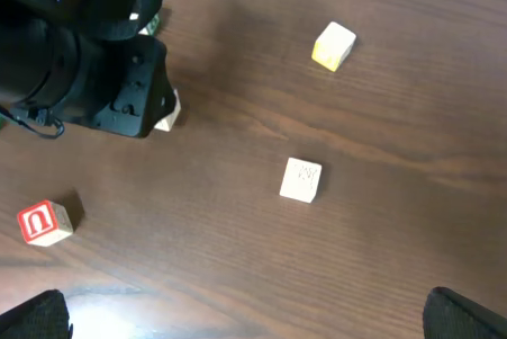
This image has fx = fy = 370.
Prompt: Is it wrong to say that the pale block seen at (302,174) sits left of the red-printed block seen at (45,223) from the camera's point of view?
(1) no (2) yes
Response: (2) yes

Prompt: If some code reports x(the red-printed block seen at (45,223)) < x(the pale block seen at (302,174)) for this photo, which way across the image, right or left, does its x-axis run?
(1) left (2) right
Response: (2) right

